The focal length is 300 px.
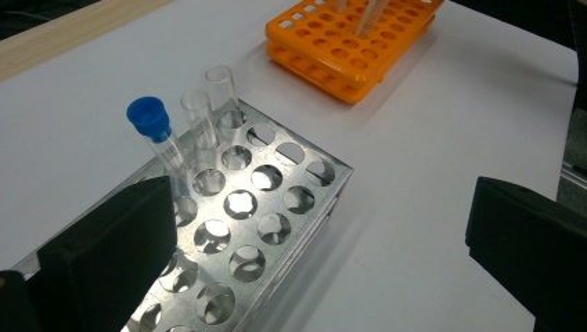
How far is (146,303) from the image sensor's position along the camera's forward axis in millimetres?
137

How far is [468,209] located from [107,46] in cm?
41.4

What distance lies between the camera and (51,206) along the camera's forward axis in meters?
0.230

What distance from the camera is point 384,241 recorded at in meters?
0.245

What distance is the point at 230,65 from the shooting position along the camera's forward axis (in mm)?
340

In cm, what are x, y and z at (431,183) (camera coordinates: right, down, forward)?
(13.2, 1.7, 28.3)

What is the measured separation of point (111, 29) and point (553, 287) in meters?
0.479

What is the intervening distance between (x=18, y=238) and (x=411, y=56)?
0.441 metres

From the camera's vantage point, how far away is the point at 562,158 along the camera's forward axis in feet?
1.066

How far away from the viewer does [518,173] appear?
30.2cm

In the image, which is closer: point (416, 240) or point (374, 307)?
point (374, 307)

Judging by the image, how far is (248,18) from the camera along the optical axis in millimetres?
395

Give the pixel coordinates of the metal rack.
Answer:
(255, 223)

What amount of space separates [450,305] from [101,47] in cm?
42.3

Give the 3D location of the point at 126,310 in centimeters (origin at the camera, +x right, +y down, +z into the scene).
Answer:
(-3.7, 3.2, 6.6)

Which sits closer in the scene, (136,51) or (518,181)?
(518,181)

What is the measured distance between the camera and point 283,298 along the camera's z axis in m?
0.213

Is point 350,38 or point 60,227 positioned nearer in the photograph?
point 60,227
